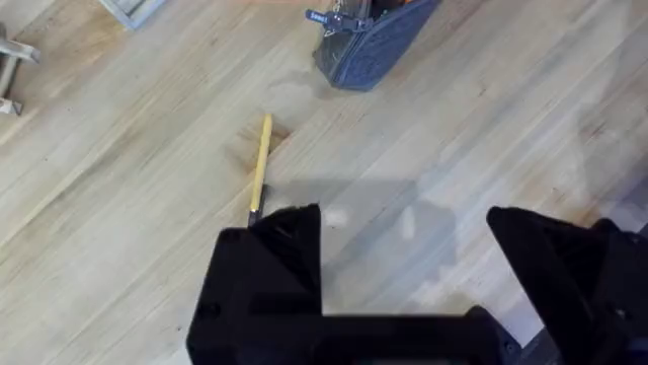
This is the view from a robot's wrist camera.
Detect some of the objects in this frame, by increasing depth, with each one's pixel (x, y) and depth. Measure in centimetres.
- dark blue pouch: [362, 41], 35.8 cm
- yellow pen: [257, 197], 42.2 cm

